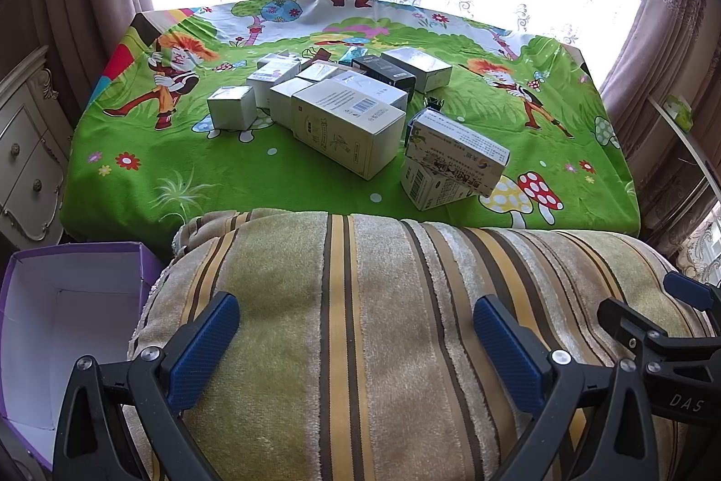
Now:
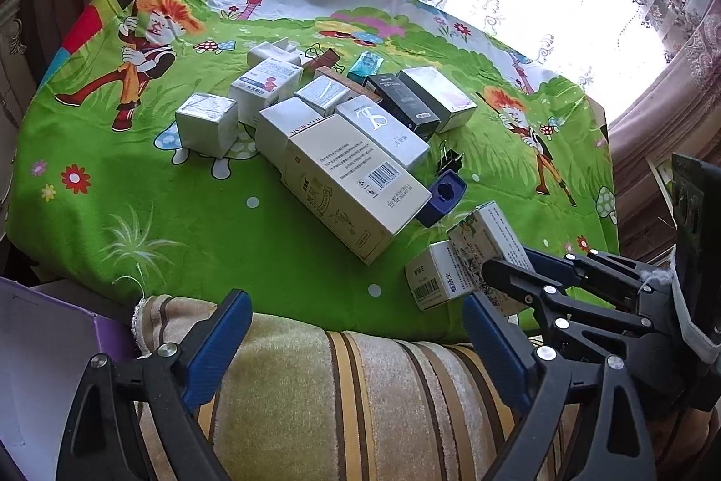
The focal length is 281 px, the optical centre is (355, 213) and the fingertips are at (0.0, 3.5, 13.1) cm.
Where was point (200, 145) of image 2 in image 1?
[228, 124]
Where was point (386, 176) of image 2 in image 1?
[366, 105]
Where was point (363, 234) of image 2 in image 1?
[355, 147]
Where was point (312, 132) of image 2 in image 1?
[308, 90]
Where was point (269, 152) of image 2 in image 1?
[281, 118]
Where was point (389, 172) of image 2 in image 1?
[368, 103]
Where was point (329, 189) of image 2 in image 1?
[325, 120]
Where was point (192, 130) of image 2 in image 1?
[221, 112]
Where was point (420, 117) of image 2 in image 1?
[397, 76]
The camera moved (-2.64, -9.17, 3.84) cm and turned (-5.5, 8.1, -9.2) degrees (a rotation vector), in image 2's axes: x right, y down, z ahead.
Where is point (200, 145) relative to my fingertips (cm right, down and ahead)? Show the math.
Same point in image 1: (228, 124)
Lens distortion: too large to triangulate
Estimated depth ≈ 20.3 cm
Right of the camera ≈ -12.9 cm
Down from the camera ≈ -5.6 cm
From the fingertips = (right, down, depth) − fingertips = (-12.9, -5.6, 20.3) − (0.0, 3.5, 13.1) = (-12.9, -9.1, 7.2) cm
Is that point where the fingertips would close? no
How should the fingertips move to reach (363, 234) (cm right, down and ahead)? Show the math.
Same point in image 1: (355, 147)
Lens distortion: small
Without the rotation = (355, 147) rotated by (5.5, -8.1, 9.2) degrees = (328, 115)
Disparity in y = 115 − 234 = -119 px
Pixels from centre = 115 − 213 = -98 px
Depth = (focal length × move down − pixels from centre × move ahead) ÷ disparity = (281 × (-9.17) − (-98) × 3.84) ÷ (-119) = (-2576.77 − (-376.32)) ÷ (-119) = -2200.45 ÷ (-119) = 18.5 cm
Right of the camera = (x − centre x) × depth ÷ focal length = (363 − 355) × 18.5 ÷ 281 = 0.5 cm
Down from the camera = (y − centre y) × depth ÷ focal length = (234 − 213) × 18.5 ÷ 281 = 1.4 cm
From the fingertips = (right, down, depth) − fingertips = (0.5, 1.4, 18.5) − (0.0, 3.5, 13.1) = (0.5, -2.1, 5.4) cm
Is that point where the fingertips would close? no
